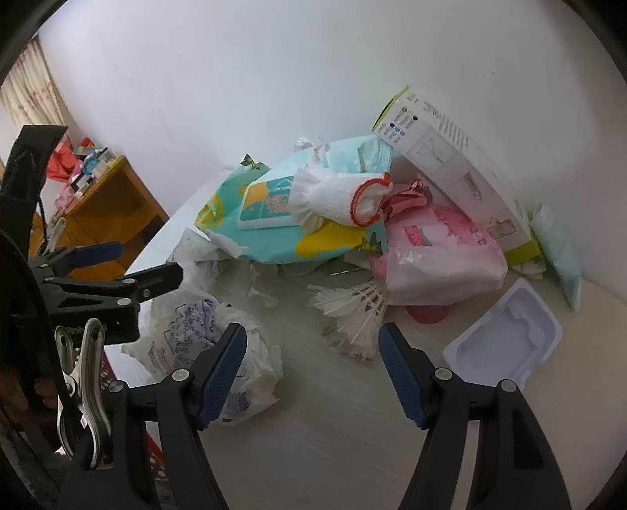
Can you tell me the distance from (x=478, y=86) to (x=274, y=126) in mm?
257

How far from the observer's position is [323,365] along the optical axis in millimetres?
193

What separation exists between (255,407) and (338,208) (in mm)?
156

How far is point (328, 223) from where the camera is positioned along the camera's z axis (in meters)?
0.185

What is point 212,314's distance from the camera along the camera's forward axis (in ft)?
0.522

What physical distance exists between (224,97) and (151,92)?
259 millimetres

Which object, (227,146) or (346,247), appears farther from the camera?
(227,146)

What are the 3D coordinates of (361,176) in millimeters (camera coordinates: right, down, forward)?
(31, -59, 155)

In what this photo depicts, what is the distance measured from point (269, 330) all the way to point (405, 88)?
0.257 meters

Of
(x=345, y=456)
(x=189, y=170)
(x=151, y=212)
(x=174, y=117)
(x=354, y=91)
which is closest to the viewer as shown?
(x=345, y=456)

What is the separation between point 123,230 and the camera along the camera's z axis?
106.9 centimetres

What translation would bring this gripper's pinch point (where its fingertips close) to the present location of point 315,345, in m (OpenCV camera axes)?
(-0.002, 0.037, 0.076)

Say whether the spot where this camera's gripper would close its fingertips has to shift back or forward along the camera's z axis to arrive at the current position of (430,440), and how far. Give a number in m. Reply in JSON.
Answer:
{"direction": "back", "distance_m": 0.084}

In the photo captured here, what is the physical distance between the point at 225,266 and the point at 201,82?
29.7cm

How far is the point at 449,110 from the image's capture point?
161 millimetres

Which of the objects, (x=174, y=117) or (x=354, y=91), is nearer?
(x=354, y=91)

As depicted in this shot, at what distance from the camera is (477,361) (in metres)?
0.159

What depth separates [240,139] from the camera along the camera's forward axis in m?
0.348

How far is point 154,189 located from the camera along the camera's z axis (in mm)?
886

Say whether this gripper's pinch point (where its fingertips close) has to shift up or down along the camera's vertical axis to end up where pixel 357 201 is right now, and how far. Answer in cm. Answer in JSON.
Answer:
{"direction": "up", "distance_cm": 7.6}

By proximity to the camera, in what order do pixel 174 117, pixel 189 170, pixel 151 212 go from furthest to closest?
pixel 151 212, pixel 189 170, pixel 174 117

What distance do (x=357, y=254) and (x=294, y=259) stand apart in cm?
6.1

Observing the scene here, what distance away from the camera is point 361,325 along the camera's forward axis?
6.65 inches

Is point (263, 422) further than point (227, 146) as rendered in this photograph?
No

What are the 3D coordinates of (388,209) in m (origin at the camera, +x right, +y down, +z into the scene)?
(0.065, -0.048, 0.207)

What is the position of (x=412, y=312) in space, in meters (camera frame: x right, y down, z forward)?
(0.085, 0.044, 0.199)

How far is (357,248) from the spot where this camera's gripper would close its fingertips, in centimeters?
6.9
